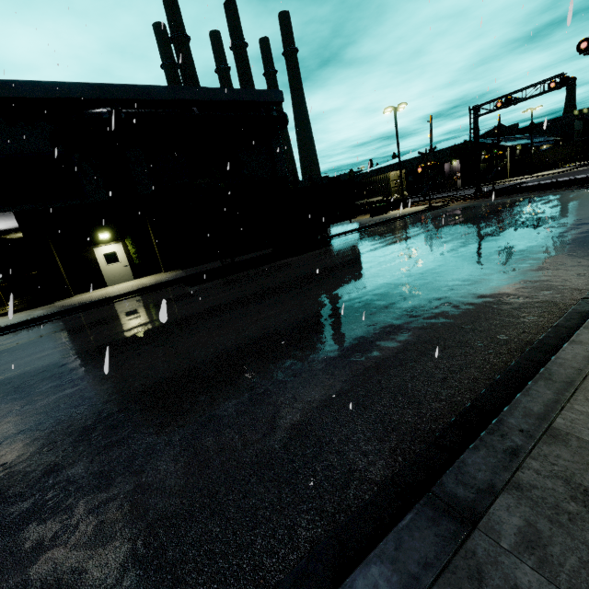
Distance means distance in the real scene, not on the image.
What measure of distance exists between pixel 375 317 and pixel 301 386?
264 cm

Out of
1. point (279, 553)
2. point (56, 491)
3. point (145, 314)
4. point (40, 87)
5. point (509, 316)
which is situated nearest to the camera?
point (279, 553)

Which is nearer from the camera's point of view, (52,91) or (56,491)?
(56,491)

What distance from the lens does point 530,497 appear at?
2023 millimetres

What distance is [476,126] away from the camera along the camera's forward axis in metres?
31.6

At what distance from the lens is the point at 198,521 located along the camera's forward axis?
2.62m

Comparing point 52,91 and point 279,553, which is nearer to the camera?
point 279,553

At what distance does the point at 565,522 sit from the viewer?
1847 millimetres

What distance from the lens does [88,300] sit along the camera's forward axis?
14.4 meters

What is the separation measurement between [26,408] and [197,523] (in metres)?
4.89

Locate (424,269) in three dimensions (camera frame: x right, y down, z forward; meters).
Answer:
(3.94, -0.77, 8.91)

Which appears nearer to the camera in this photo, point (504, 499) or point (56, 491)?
point (504, 499)

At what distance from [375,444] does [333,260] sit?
10503 millimetres

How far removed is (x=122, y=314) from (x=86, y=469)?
877cm

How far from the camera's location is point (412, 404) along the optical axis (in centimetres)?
349

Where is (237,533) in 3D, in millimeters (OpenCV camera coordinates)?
(-471, 1988, 2451)

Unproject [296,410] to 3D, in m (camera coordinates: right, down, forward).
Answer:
(0.03, 1.50, 3.80)

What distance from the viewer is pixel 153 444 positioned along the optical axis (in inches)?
147

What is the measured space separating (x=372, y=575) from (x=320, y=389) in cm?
239

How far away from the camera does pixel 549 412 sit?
8.64ft

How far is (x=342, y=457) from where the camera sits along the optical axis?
9.72ft

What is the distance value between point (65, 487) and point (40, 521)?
39cm

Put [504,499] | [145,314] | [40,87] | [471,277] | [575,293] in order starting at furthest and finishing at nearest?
1. [40,87]
2. [145,314]
3. [471,277]
4. [575,293]
5. [504,499]
